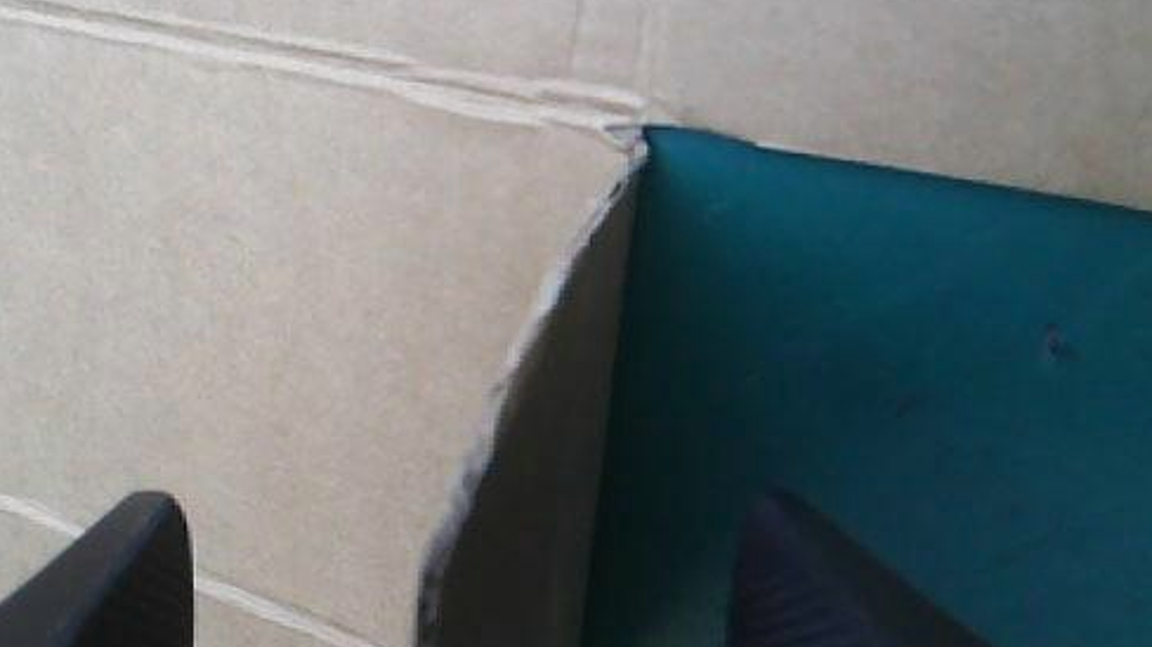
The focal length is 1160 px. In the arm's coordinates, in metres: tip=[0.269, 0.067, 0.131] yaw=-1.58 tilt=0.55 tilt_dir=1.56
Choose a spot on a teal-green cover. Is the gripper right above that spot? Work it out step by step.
Teal-green cover: at (950, 360)
Where the gripper would land: (649, 386)
Offset right in the image ≈ 0.037 m
Offset up in the image ≈ 0.013 m
Image right, in the arm's axes = (cos(yaw), sin(yaw)) = (cos(-1.58), sin(-1.58)) = (-0.009, -1.000)
Image up, in the arm's axes = (-sin(yaw), cos(yaw)) = (1.000, -0.009)
Move = offset right * image right + offset up * image up = 0.037 * (-0.009, -1.000) + 0.013 * (1.000, -0.009) = (0.013, -0.037) m
Goal = tip + move = (0.269, 0.067) + (0.013, -0.037) = (0.282, 0.030) m
Length of the move = sqrt(0.013^2 + (-0.037)^2) = 0.039 m
Lined up (within 0.02 m)? 0.039 >= 0.02, so no
